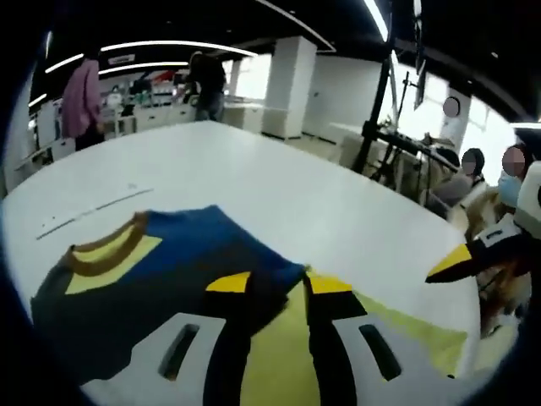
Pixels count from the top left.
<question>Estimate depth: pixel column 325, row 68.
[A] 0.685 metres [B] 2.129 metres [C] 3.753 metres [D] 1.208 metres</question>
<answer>[C]</answer>
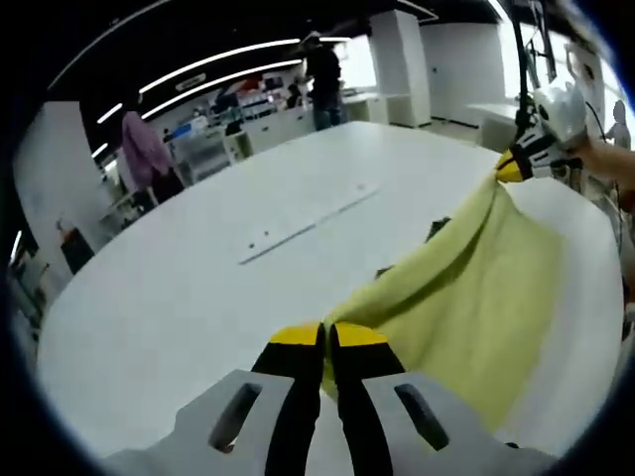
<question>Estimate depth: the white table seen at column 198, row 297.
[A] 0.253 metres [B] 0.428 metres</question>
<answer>[A]</answer>
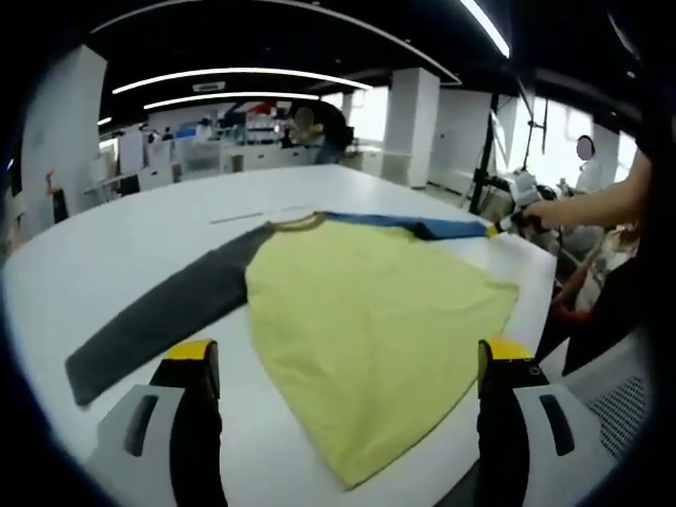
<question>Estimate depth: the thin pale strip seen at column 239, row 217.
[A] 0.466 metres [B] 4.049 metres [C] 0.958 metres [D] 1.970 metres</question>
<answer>[A]</answer>
